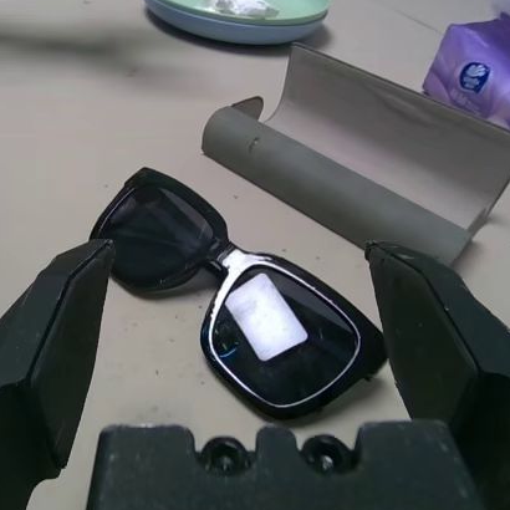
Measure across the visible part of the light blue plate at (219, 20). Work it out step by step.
Physical size ≈ 14.8 cm
Opposite edges: (148, 8), (308, 36)
Apparent size = √((308 - 148)² + (36 - 8)²) = 162 px
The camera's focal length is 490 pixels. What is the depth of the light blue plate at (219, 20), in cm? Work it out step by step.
Depth = focal length · physical size / apparent size = 490 · 14.8 / 162 = 44.8 cm
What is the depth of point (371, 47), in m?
0.480
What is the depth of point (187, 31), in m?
0.444
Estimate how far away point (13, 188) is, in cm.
24.0
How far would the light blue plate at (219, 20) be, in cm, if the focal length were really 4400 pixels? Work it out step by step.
Depth = focal length · physical size / apparent size = 4400 · 14.8 / 162 = 402.0 cm
